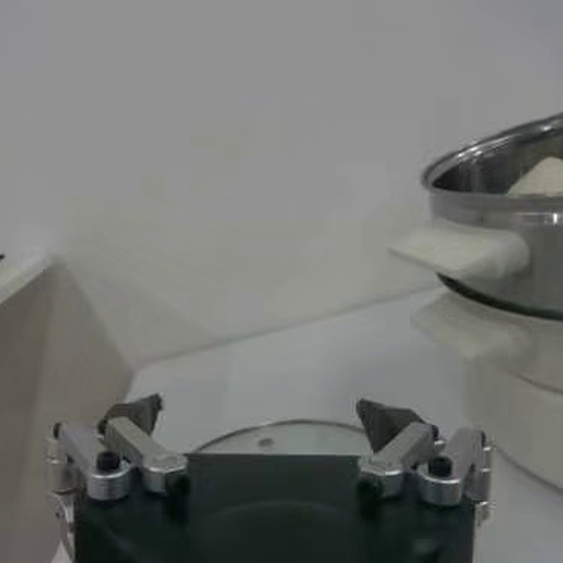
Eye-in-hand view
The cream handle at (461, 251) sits 30.7 cm from the camera.
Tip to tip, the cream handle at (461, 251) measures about 8.3 cm.
